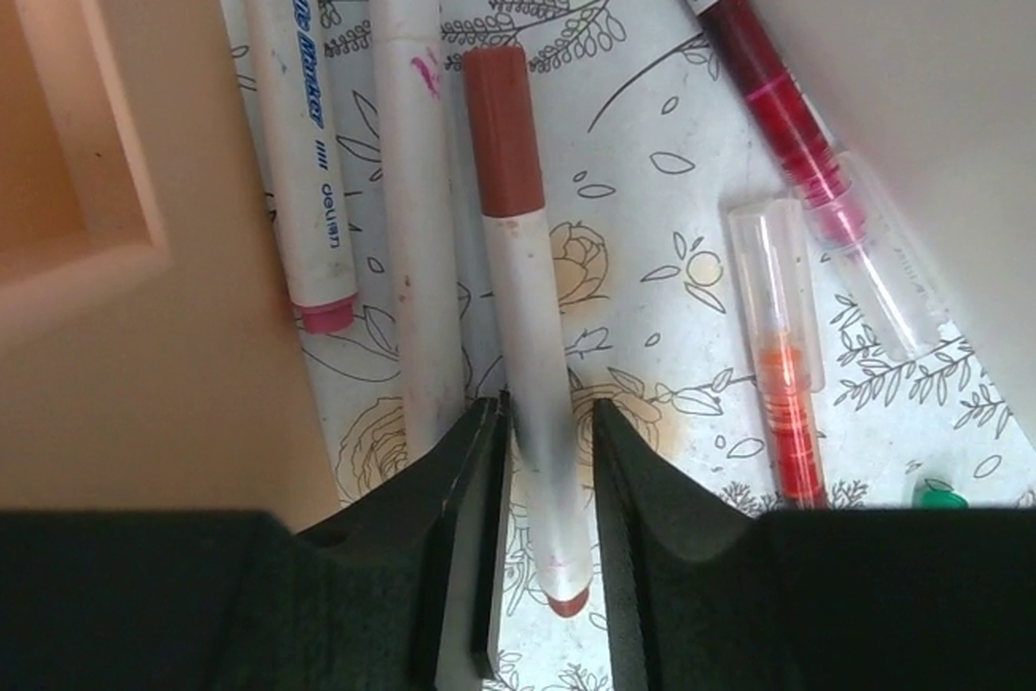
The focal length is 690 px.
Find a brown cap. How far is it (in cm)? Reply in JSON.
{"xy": [492, 66], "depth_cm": 12.2}
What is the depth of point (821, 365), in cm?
14.6
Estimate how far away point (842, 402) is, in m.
0.155
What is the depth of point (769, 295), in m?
0.141
